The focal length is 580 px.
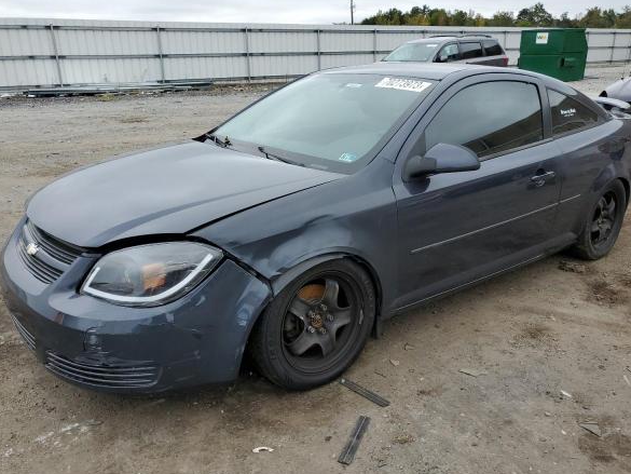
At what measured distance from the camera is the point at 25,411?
2735mm

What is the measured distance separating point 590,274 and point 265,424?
300 centimetres

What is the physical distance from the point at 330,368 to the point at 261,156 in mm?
1254

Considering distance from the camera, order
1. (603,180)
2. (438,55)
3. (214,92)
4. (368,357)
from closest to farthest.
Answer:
1. (368,357)
2. (603,180)
3. (438,55)
4. (214,92)

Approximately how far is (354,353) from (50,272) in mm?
1518

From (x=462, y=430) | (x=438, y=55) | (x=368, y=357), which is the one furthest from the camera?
(x=438, y=55)

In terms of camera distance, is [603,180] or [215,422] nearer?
[215,422]

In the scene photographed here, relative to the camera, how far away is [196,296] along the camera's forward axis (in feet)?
7.79

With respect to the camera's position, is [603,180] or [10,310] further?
[603,180]

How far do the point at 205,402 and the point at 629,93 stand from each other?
6.72 m

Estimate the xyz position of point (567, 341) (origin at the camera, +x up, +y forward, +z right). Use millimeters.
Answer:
(-624, 3441, 1507)

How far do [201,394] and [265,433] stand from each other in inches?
17.9

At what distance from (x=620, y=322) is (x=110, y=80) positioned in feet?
66.6

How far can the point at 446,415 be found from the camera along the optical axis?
8.96ft

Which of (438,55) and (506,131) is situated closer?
(506,131)

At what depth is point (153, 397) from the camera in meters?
2.74

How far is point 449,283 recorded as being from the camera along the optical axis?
3383mm

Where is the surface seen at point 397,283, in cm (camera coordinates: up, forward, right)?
(-25, 309, 44)

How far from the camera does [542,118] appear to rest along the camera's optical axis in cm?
392

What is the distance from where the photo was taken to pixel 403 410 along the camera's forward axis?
2.76m

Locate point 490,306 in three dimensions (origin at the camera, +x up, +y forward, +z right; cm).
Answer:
(-47, 390, 118)

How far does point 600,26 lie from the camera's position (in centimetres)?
6892

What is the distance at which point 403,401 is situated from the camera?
9.32ft
